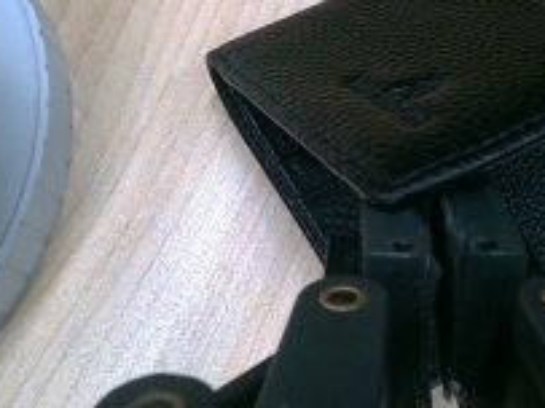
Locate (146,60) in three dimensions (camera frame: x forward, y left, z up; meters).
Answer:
(0.167, 0.034, 0.040)

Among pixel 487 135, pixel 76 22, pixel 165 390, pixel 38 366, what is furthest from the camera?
pixel 76 22

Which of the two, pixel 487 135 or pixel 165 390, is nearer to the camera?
pixel 165 390

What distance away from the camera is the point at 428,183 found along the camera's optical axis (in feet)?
0.278

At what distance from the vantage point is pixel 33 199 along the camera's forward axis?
0.475 feet

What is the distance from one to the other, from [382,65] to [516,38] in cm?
2.5

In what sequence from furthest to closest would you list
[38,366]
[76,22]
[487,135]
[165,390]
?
[76,22], [38,366], [487,135], [165,390]

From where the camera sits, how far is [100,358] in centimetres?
14.7

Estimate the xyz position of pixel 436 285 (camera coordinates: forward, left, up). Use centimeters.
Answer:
(8.4, -2.4, -1.2)

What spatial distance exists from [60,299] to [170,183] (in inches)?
1.49

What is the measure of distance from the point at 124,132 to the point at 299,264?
58 mm

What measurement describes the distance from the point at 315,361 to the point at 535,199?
4.39 inches

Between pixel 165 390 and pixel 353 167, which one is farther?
pixel 353 167

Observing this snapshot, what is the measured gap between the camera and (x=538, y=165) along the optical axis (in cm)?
15.4

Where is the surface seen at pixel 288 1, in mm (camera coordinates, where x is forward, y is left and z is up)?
(172, -5, 61)

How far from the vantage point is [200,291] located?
5.94 inches

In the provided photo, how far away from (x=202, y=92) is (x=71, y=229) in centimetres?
4.9

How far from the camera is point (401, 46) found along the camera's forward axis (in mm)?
110

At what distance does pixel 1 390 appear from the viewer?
14.6 centimetres

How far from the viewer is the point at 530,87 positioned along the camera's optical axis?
3.48 inches

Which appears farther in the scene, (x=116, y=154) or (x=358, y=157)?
(x=116, y=154)

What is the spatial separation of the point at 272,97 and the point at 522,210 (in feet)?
0.263

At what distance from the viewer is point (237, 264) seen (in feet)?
0.500
